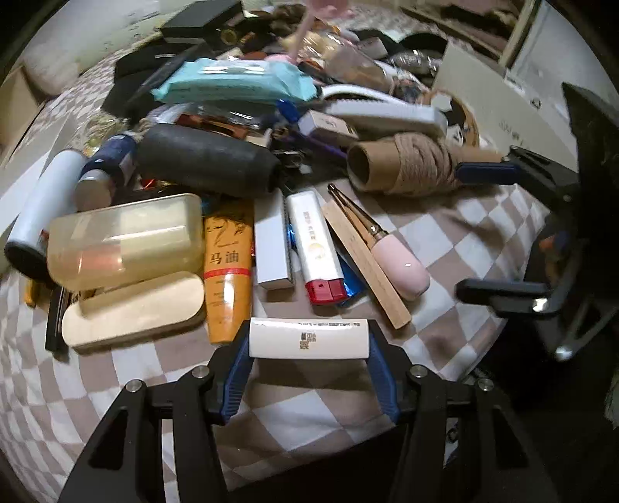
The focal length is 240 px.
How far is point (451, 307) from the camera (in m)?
0.181
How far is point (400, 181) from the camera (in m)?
0.185
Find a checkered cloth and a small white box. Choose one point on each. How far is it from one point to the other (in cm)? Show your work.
Checkered cloth: at (301, 413), depth ≈ 14.4 cm
Small white box: at (274, 267), depth ≈ 15.4 cm
Gap in the image plane ≈ 10.3 cm
Depth gap = 15.4 - 14.4 = 1.0 cm
Total distance = √(gap in the image plane² + depth gap²) = √(10.3² + 1.0²) = 10.3 cm
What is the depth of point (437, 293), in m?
0.185
